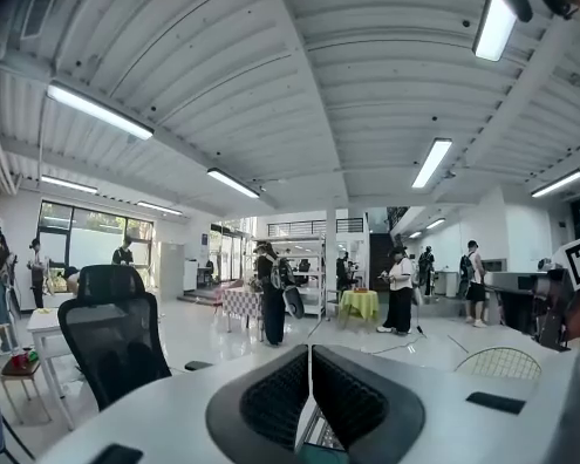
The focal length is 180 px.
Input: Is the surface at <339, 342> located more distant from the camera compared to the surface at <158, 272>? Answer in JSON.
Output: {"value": false}
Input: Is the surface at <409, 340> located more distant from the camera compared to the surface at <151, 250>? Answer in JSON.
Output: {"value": false}
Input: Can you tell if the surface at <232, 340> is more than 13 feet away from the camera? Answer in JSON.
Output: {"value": false}
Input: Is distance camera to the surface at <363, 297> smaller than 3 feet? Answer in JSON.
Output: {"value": false}
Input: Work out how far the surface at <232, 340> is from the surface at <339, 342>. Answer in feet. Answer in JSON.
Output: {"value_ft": 5.4}
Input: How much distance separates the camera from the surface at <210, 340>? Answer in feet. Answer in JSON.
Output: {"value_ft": 7.8}
